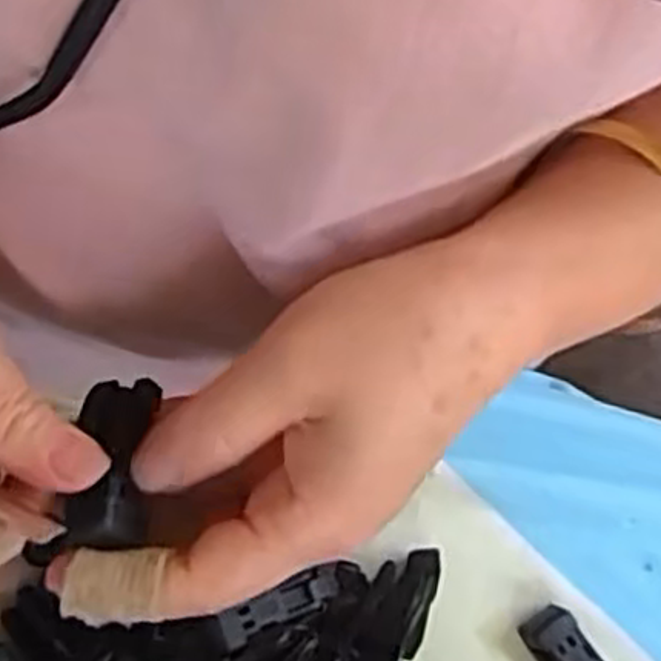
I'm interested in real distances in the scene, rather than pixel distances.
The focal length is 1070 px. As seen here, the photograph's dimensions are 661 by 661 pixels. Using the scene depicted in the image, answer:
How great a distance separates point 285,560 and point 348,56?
11.7 centimetres

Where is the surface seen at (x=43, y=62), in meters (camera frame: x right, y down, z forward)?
(-0.062, -0.058, 0.231)

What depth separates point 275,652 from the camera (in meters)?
0.401

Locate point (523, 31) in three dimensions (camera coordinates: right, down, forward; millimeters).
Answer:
(32, -51, 196)

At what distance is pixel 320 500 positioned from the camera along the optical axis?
0.250 meters

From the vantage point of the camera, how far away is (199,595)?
25.2 centimetres

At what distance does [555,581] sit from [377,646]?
0.329ft

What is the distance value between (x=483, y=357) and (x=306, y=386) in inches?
1.64

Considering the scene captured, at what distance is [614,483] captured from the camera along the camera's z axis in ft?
1.592

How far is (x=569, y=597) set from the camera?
46.8 centimetres

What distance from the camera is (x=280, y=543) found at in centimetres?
25.1

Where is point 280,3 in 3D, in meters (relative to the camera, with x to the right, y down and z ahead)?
(-0.009, -0.057, 0.194)

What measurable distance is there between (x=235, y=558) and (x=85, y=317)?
0.315 feet

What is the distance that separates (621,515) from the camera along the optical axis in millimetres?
482

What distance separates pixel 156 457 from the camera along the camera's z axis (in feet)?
0.879

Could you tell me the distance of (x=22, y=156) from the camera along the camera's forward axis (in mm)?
279
